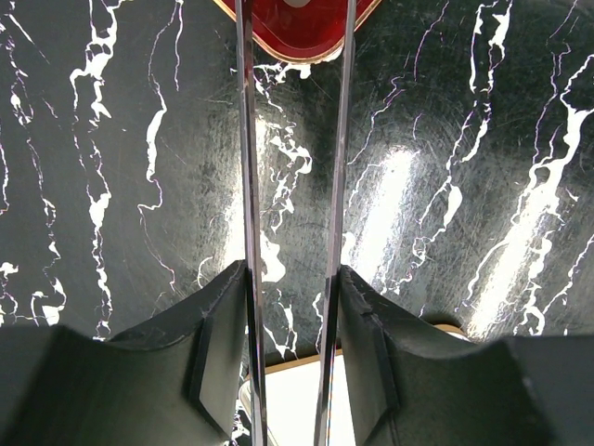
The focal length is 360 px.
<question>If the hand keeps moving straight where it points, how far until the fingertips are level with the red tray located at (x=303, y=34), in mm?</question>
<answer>Estimated 129 millimeters.</answer>
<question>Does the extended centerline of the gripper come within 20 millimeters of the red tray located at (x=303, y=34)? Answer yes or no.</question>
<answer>No</answer>
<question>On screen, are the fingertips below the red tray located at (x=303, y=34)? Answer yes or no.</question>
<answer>Yes.</answer>
